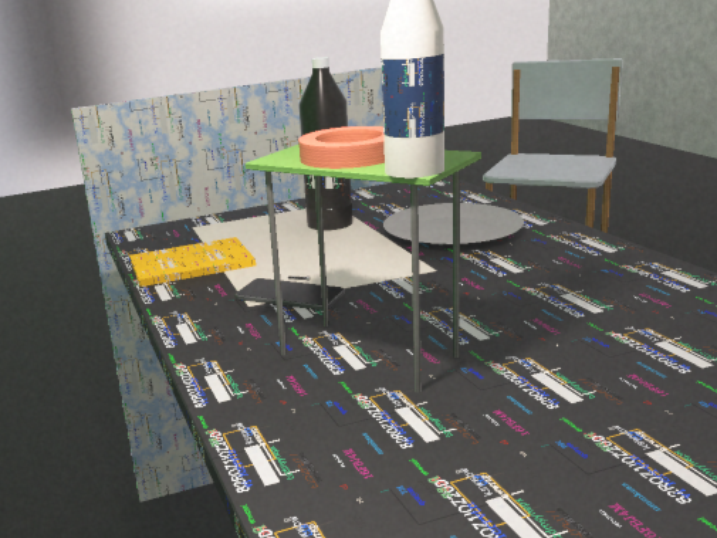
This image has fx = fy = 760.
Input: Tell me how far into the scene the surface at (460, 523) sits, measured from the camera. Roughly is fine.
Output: 0.7m
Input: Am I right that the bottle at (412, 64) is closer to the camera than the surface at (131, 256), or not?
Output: yes
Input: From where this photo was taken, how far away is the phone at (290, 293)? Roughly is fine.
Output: 1.1m
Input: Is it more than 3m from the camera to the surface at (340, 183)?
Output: no
